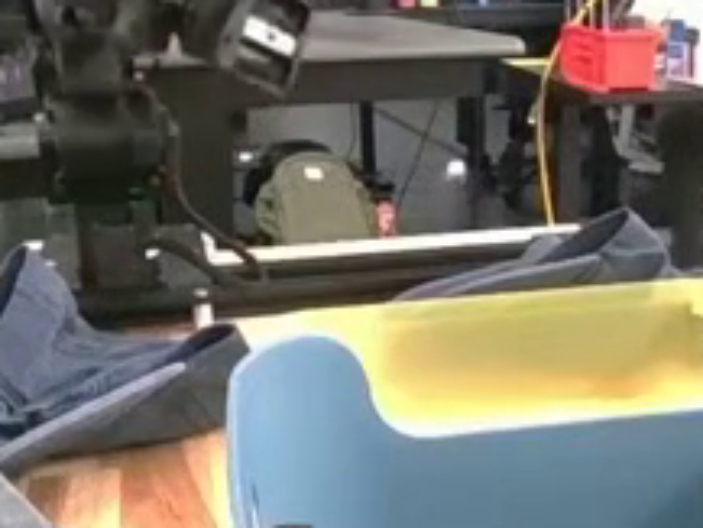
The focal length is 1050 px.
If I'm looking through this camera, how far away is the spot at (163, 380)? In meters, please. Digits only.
0.552
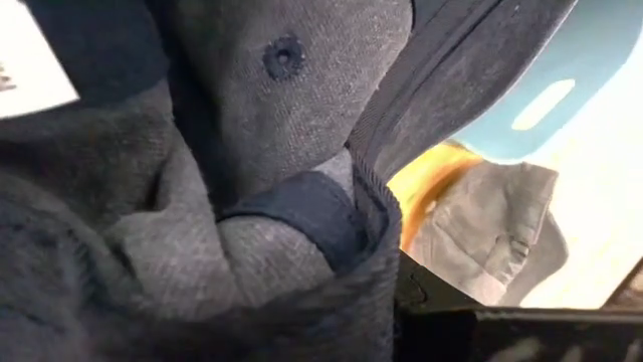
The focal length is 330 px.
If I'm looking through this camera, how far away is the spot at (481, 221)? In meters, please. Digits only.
0.369
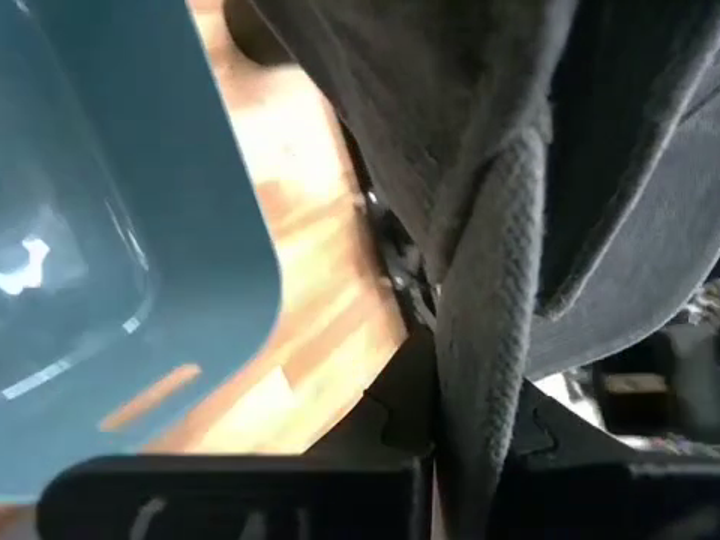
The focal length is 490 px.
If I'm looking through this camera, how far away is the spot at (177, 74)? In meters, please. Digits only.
0.295
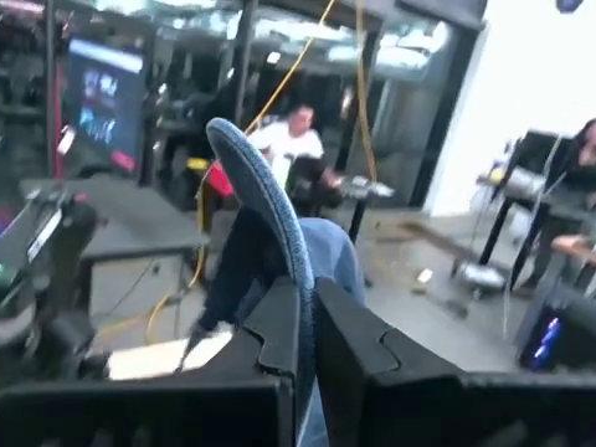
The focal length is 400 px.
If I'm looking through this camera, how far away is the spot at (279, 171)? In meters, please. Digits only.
2.766
